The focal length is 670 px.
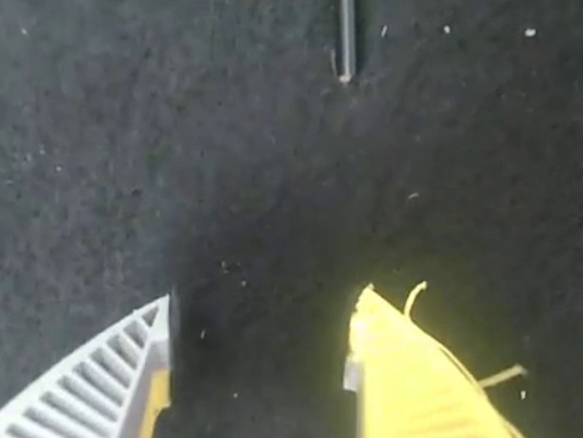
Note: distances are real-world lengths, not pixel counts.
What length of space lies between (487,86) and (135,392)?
0.081m

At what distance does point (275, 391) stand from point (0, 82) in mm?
76

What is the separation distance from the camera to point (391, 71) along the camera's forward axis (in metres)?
0.123

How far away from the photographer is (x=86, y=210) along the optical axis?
0.120 meters

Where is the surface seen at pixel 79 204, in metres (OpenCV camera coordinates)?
(-0.038, -0.003, 0.120)

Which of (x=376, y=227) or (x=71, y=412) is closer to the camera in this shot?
(x=71, y=412)

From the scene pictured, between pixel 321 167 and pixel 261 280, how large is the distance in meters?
0.024

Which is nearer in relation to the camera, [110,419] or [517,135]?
[110,419]

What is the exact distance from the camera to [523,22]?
12.4 centimetres

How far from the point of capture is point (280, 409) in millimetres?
132

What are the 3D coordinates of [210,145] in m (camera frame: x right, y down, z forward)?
(-0.015, -0.013, 0.121)

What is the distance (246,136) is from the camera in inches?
4.78

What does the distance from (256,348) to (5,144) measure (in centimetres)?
5.9

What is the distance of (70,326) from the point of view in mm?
124

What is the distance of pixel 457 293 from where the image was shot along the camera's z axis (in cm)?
13.2

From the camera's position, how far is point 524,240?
0.132 m

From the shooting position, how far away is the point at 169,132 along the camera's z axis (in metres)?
0.119

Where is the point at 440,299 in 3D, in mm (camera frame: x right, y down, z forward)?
(28, 15, 132)

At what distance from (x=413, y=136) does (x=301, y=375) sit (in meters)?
0.050

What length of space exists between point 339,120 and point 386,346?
1.62 inches

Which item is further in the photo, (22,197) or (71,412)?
(22,197)
